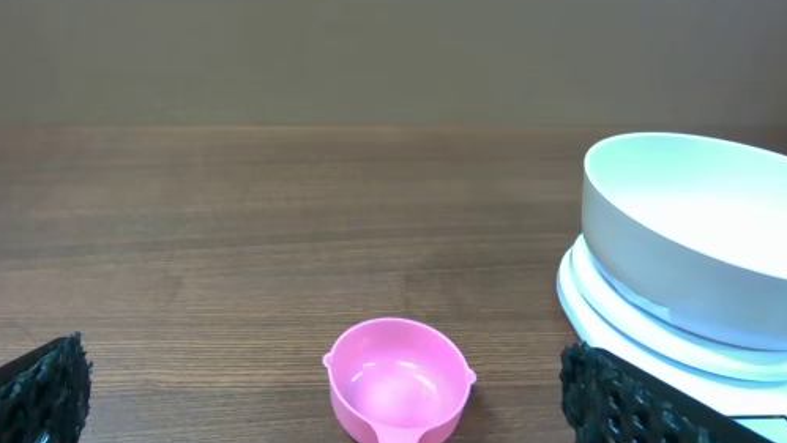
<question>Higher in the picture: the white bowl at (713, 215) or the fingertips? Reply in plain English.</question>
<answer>The white bowl at (713, 215) is higher in the picture.</answer>
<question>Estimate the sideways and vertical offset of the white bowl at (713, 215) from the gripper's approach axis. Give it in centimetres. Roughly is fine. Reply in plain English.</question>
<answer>In gripper coordinates, pointing the fingers straight at the white bowl at (713, 215) calls for a shift of 27 cm to the right and 11 cm down.</answer>
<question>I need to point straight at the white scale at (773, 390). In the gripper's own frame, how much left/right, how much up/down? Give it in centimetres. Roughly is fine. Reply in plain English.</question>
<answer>The sideways and vertical offset from the gripper's axis to the white scale at (773, 390) is 23 cm to the right and 14 cm down.</answer>
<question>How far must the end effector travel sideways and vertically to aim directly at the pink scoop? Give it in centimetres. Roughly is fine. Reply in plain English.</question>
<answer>Just 4 cm to the right and 15 cm down.</answer>
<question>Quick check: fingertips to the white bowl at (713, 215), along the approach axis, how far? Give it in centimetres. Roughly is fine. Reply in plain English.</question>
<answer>It's 25 cm.</answer>
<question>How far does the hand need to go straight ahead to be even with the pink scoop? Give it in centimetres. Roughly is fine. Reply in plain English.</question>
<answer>Approximately 14 cm.</answer>
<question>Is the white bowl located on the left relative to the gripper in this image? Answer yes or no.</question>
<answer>No</answer>
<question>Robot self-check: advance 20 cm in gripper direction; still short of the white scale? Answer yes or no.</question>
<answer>No</answer>
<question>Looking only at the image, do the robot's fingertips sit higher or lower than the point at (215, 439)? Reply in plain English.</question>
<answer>In the image, the robot's fingertips appear higher than the point at (215, 439).</answer>
